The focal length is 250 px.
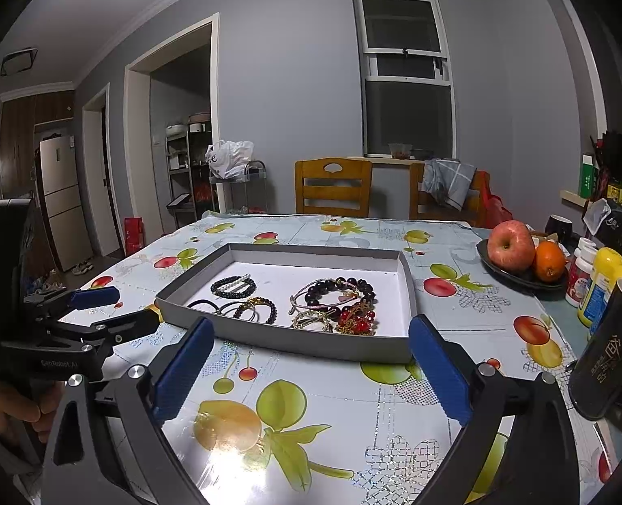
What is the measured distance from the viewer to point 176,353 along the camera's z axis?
0.08m

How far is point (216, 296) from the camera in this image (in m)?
0.33

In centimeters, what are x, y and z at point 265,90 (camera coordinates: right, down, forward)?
(-26.9, -96.9, 125.2)

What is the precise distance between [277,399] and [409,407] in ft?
0.36

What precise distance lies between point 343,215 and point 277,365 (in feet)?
3.71

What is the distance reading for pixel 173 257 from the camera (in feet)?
1.53

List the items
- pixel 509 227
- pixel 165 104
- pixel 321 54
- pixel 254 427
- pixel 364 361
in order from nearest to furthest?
pixel 254 427
pixel 364 361
pixel 509 227
pixel 321 54
pixel 165 104

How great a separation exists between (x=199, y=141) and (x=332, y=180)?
1832 millimetres

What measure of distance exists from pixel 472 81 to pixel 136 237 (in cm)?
287.2

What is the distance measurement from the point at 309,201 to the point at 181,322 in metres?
1.19

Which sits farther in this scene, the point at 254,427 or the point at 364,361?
the point at 364,361

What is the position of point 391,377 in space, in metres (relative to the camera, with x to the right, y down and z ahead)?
(0.072, 0.113, 0.196)

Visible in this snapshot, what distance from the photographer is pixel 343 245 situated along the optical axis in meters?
0.49

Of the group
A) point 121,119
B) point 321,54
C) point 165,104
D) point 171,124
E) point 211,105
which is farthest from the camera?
point 171,124

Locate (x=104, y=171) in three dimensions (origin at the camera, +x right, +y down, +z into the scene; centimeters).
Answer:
(-276.5, -108.3, 236.3)

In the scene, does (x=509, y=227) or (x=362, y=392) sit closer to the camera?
(x=362, y=392)

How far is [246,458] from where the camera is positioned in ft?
0.42

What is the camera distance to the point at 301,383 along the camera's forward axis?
0.20 metres

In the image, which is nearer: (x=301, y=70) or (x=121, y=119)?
(x=301, y=70)

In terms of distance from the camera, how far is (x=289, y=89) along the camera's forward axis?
121.7cm

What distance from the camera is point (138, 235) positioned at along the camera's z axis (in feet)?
6.37

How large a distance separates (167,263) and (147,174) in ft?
7.46

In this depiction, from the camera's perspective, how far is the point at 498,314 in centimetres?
25.1
